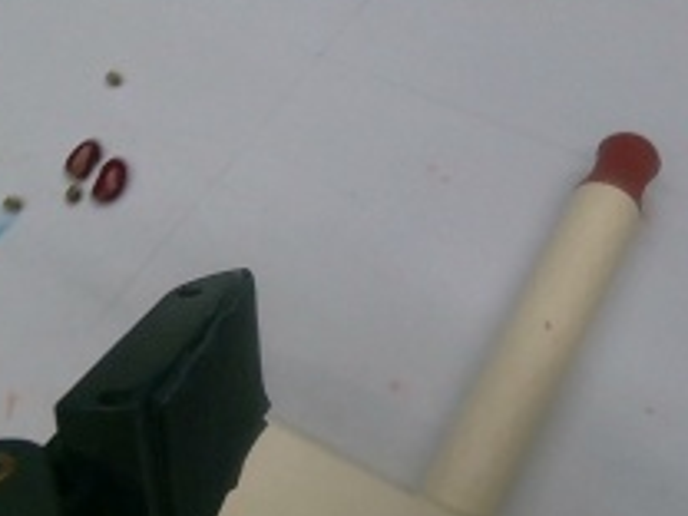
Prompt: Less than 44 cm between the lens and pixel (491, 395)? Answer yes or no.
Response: Yes

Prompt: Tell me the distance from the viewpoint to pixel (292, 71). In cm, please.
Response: 27.5 cm

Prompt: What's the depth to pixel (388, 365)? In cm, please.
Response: 20.6 cm

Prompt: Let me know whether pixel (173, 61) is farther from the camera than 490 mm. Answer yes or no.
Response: No

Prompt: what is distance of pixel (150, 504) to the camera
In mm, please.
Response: 71 mm

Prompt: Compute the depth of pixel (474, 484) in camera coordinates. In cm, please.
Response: 18.3 cm

